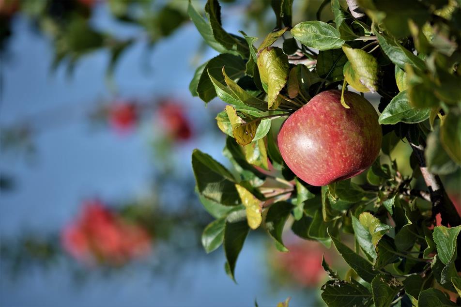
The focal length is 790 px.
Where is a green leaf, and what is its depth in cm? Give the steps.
Location: (273, 73)
Edges: (272, 47), (274, 109)
Size in the image = √((274 - 272)² + (109 - 47)²) = 62 px
Real size ≈ 4.3 cm
Depth = focal length × real size / size in the image = 790 × 4.3 / 62 = 54.8 cm
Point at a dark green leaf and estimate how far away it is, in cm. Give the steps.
Location: (234, 243)
Edges: (229, 275), (238, 222)
Size in the image = √((238 - 229)² + (275 - 222)²) = 54 px
Real size ≈ 4.7 cm
Depth = focal length × real size / size in the image = 790 × 4.7 / 54 = 68.8 cm
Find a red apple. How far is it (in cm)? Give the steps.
Location: (331, 138)
Edges: (284, 159), (377, 116)
Size in the image = √((377 - 284)² + (159 - 116)²) = 102 px
Real size ≈ 7.4 cm
Depth = focal length × real size / size in the image = 790 × 7.4 / 102 = 57.3 cm
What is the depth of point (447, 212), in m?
0.619
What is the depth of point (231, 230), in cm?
69.3
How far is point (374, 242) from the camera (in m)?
0.579
